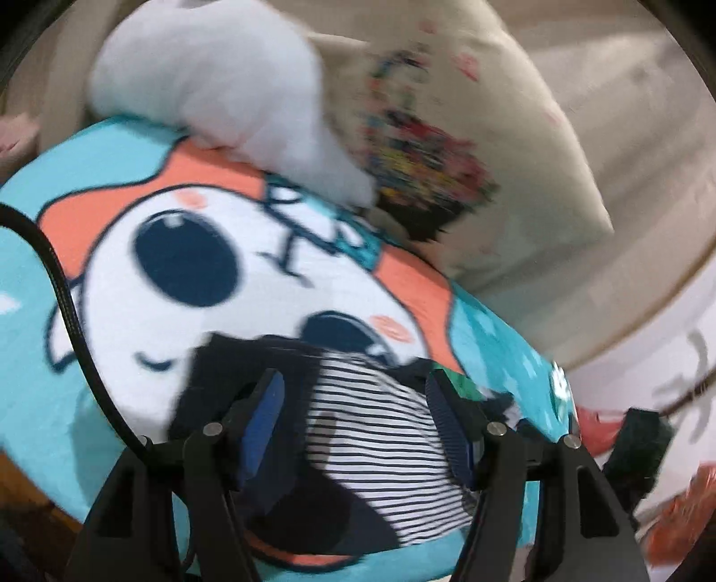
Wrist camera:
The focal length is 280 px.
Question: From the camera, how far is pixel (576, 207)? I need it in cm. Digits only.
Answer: 22.4

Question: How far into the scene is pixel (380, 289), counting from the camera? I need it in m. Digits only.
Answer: 0.294

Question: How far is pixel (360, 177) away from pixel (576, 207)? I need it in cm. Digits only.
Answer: 25.5

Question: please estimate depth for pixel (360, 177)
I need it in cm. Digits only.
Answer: 29.6

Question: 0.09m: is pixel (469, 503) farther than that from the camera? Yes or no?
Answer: Yes

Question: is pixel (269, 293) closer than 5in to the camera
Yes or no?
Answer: No

